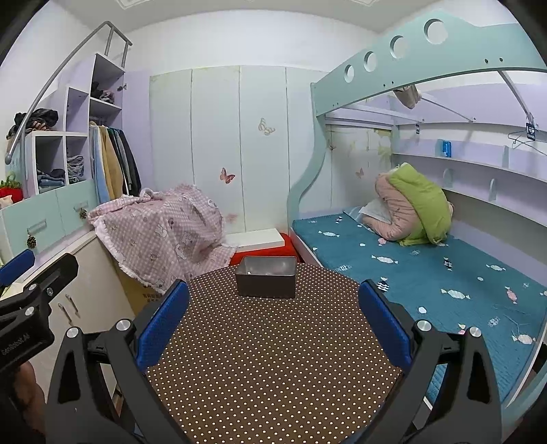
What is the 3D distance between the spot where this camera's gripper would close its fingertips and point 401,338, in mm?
84

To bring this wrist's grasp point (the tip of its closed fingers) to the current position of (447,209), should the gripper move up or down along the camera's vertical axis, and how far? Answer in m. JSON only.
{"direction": "up", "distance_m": 0.130}

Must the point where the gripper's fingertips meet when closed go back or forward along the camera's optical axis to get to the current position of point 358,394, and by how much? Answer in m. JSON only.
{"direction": "forward", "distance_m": 0.095}

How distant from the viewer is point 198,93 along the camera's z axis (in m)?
1.407

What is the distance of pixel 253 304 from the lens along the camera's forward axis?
477 millimetres

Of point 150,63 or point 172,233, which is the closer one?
point 172,233

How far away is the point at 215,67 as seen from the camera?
4.470 ft

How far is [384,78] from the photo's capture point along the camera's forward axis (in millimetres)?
724

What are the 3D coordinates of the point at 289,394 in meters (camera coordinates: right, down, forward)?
(0.025, 0.266, 0.243)

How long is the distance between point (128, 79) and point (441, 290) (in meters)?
2.581

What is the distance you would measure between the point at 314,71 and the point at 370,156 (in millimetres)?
967

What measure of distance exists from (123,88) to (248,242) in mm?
1710

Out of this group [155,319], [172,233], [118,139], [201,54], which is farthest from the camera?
[201,54]

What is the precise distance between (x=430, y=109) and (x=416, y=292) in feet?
5.100

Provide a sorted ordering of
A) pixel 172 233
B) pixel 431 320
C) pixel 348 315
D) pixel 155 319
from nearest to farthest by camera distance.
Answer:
pixel 155 319
pixel 348 315
pixel 431 320
pixel 172 233

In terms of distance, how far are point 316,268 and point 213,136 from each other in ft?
4.581

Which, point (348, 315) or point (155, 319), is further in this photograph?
point (348, 315)

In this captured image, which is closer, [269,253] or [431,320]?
[431,320]

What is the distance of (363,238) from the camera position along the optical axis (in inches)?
56.49

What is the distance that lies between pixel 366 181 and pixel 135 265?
202.4cm

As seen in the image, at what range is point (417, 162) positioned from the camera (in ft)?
5.052

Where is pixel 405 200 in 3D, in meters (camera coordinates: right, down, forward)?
(0.907, -0.146, 1.238)

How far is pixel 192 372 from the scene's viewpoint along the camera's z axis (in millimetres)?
282

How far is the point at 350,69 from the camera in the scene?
3.395 feet

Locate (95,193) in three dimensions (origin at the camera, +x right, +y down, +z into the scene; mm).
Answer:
(-1083, -173, 931)

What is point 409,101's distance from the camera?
74.8 cm

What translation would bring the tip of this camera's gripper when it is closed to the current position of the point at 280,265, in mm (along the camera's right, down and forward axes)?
(15, 71, 390)
